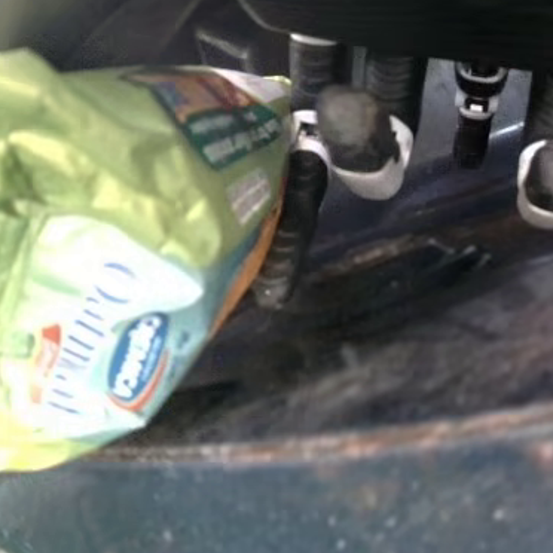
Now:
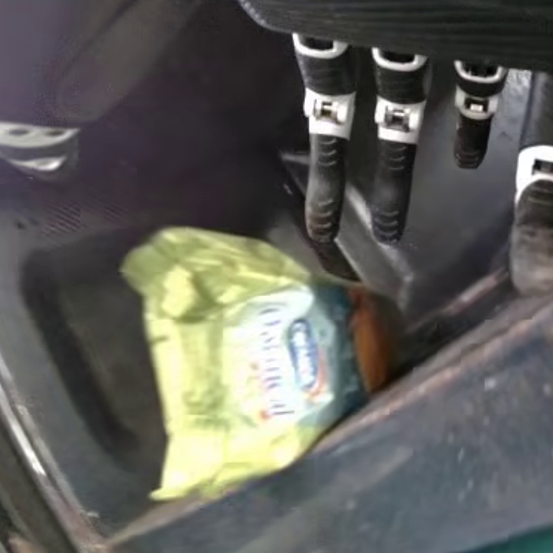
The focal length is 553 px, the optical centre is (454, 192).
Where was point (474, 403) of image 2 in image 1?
[382, 496]
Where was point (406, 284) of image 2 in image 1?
hidden
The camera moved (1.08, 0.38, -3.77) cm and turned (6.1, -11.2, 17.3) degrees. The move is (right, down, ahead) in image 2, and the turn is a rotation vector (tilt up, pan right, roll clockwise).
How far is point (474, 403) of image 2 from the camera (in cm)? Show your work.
Match in image 1: (382, 496)
Lens distortion: too large to triangulate
Depth ≈ 9.1 cm
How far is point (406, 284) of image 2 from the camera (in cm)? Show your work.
Match in image 1: hidden, so can't triangulate
Depth ≈ 39.2 cm
